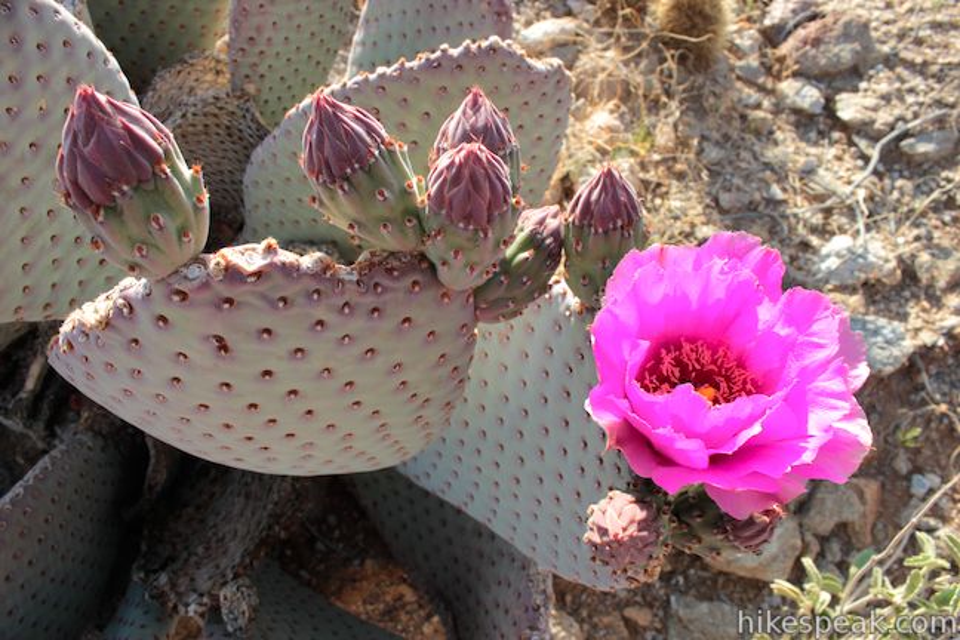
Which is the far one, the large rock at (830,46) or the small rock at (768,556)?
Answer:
the large rock
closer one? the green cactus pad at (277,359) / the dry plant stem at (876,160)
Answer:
the green cactus pad
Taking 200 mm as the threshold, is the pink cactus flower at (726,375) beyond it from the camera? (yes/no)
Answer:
yes
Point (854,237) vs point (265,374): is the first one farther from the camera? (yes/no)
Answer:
yes
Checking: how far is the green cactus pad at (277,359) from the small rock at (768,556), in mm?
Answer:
242 mm
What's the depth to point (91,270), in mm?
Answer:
457 mm
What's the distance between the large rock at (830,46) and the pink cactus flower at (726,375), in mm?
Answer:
354 mm
